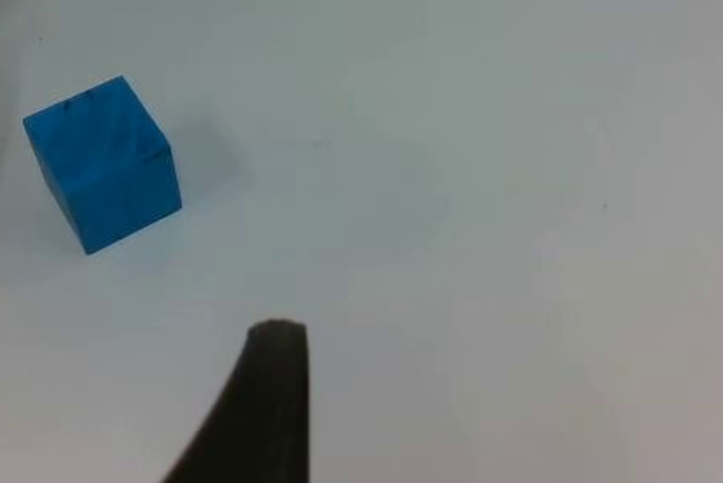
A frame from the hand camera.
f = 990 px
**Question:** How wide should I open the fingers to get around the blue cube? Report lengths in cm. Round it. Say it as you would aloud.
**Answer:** Five centimetres.

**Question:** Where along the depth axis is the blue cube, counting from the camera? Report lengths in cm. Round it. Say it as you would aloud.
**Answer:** Forty-two centimetres.

